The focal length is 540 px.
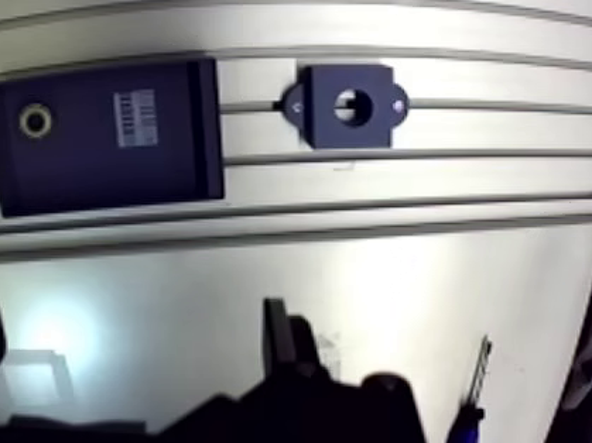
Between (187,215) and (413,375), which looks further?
(413,375)

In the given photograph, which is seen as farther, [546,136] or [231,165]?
[546,136]

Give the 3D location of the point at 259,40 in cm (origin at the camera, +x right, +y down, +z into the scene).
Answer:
(-3.0, -16.2, 46.4)

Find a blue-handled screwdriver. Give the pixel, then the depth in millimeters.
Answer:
[468, 419], 626 millimeters

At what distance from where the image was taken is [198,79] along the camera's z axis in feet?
1.477

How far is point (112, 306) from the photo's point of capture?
0.514 meters

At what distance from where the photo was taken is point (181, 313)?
53.0cm

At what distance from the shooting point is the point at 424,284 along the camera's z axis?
568mm

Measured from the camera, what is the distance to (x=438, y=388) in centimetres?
62.2

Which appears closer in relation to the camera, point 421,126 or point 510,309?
point 421,126

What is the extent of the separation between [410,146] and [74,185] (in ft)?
1.061

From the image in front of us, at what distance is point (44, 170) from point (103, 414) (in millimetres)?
285

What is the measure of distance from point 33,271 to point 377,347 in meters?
0.374

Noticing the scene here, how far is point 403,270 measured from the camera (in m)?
0.557

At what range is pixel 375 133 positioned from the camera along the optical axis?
0.487 metres

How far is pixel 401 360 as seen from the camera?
59.6cm

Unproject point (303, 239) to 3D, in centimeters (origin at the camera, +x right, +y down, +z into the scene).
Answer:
(0.7, 1.7, 53.0)

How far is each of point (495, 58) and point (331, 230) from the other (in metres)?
0.247
